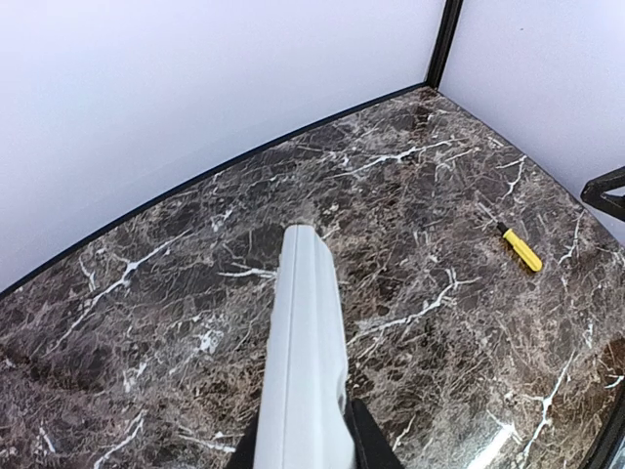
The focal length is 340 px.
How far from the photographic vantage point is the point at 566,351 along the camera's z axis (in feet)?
1.196

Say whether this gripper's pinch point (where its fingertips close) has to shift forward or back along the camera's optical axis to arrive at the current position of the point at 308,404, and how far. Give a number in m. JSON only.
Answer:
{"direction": "back", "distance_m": 0.027}

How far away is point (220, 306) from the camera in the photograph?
1.333ft

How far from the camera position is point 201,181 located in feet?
1.724

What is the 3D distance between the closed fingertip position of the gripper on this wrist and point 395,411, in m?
0.301

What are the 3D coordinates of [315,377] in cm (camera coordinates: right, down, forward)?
(0.3, 3.3, 7.3)

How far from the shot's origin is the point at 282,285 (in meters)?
0.108

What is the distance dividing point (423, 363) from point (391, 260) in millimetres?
148

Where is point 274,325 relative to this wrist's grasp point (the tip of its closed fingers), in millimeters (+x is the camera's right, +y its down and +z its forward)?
(-11, -29, -2)

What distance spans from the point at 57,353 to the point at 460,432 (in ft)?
1.721

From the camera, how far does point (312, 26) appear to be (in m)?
0.476

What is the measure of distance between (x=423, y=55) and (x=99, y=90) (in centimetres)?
69.7

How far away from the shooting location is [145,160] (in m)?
0.464

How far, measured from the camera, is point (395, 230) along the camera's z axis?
480mm

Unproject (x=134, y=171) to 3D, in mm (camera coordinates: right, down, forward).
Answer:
(-261, -99, 464)

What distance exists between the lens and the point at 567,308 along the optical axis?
40.4 centimetres

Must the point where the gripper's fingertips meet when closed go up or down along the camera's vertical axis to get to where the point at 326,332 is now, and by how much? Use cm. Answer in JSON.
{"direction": "up", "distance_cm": 2.7}

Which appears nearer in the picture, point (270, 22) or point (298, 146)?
point (270, 22)

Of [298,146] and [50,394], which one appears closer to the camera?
[50,394]

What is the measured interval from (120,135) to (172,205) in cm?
13.8

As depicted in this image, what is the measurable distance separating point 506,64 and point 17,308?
3.444 ft

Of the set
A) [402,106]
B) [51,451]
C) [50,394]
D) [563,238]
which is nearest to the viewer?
[51,451]

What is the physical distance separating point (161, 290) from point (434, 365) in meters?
0.360

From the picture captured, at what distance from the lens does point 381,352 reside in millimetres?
377

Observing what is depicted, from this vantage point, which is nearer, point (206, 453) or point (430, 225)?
point (206, 453)

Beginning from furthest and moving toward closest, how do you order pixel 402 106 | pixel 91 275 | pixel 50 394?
1. pixel 402 106
2. pixel 91 275
3. pixel 50 394

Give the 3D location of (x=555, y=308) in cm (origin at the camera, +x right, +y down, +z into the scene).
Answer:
(38.3, 11.0, 40.5)
